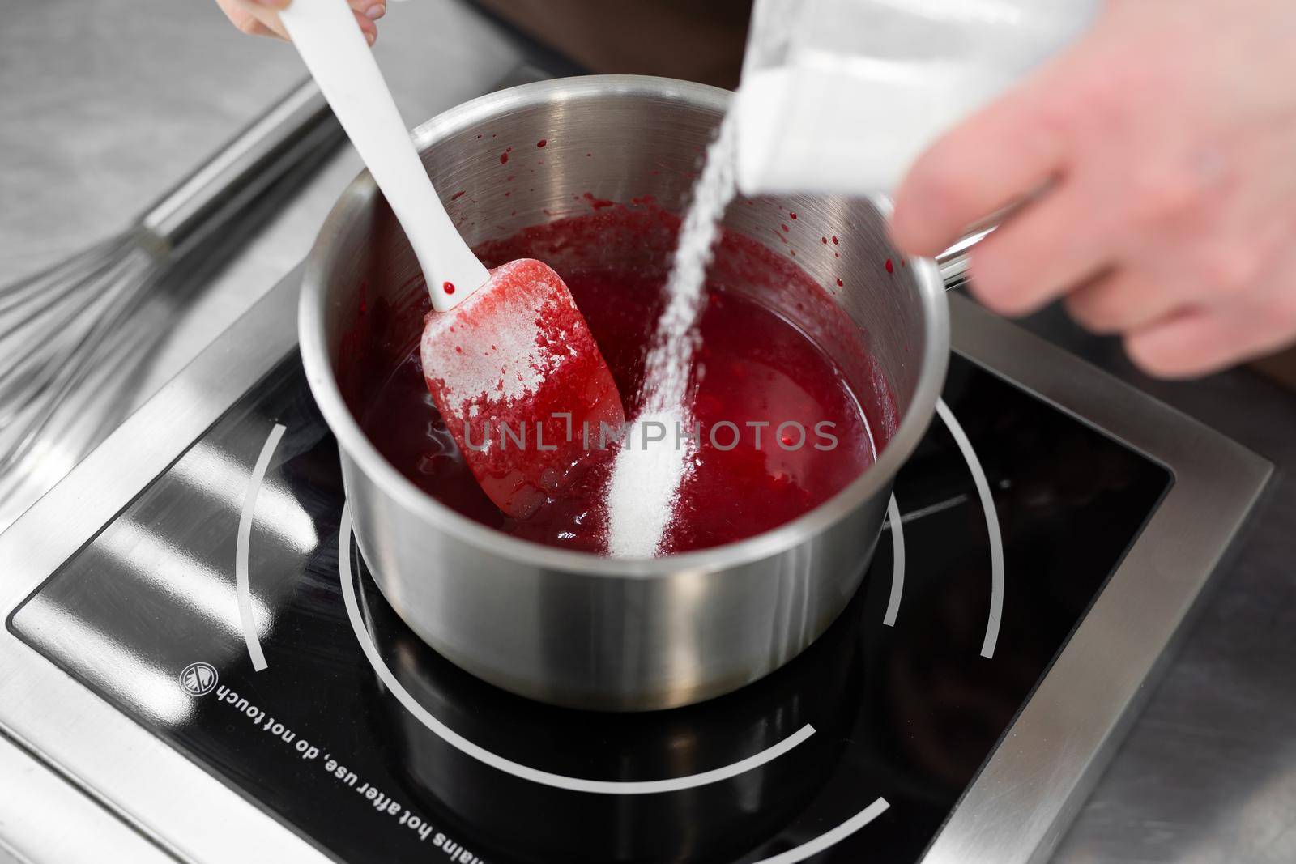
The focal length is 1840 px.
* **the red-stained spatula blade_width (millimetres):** 48
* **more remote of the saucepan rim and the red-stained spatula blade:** red-stained spatula blade
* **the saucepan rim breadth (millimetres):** 147
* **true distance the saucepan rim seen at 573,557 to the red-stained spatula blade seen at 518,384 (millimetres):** 110
